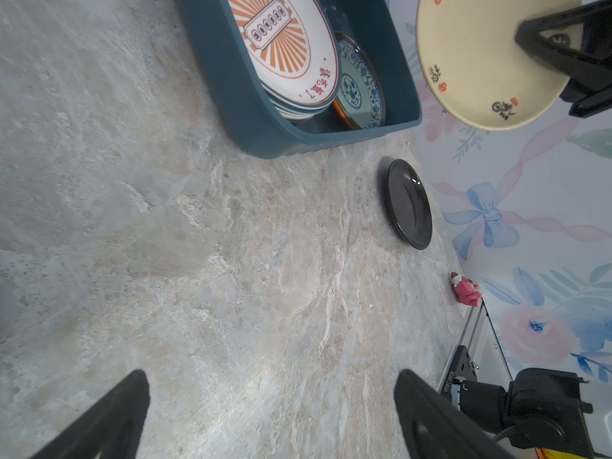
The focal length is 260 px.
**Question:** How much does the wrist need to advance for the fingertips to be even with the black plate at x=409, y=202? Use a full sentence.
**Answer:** Along where the gripper points, the separation between its tips and the black plate is 36.9 centimeters.

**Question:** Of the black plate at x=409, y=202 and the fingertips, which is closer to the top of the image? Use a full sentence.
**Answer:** The black plate at x=409, y=202 is closer to the top edge than the fingertips.

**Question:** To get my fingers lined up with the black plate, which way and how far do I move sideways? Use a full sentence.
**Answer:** The TCP must translate sideways to align with the black plate, by 24.0 centimeters to the right.

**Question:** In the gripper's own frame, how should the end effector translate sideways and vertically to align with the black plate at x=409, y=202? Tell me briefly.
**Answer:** You'd move 24.0 centimeters to the right and 7.2 centimeters down.

